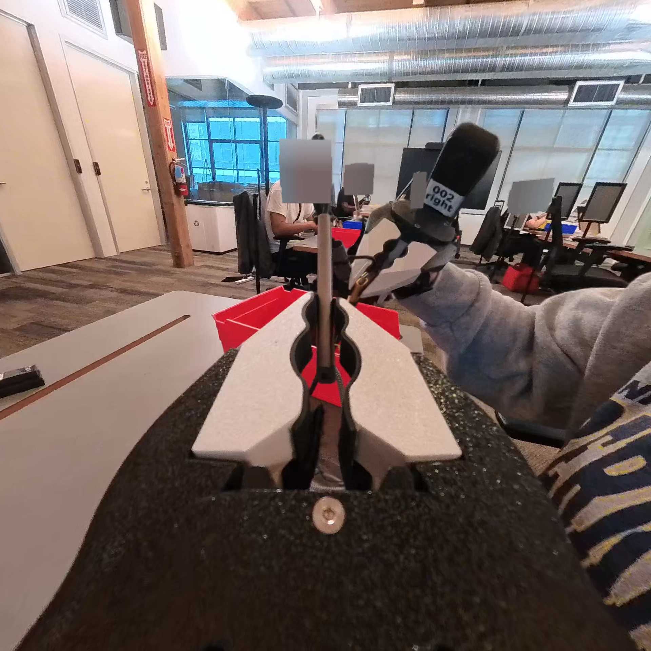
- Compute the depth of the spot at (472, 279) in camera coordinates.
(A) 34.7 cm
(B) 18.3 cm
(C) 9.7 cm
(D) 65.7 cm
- (A)
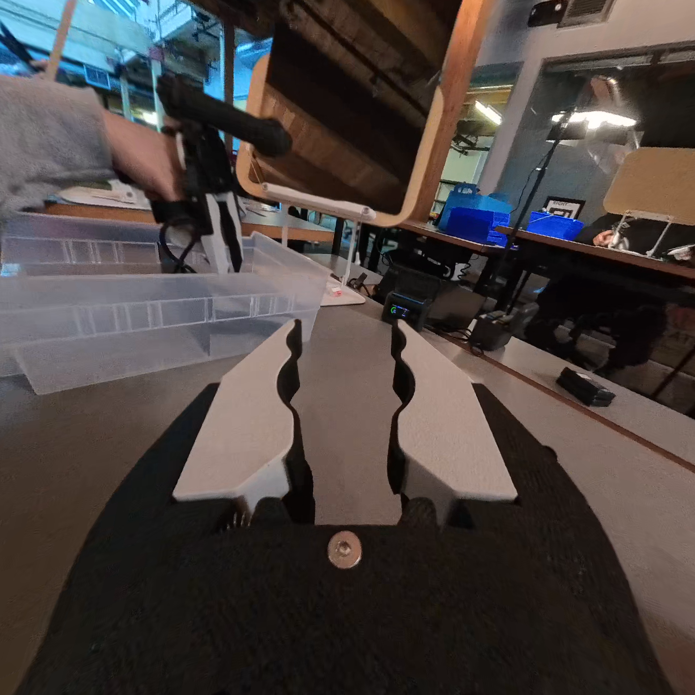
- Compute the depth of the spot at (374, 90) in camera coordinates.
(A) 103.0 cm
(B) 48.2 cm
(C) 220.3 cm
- (B)
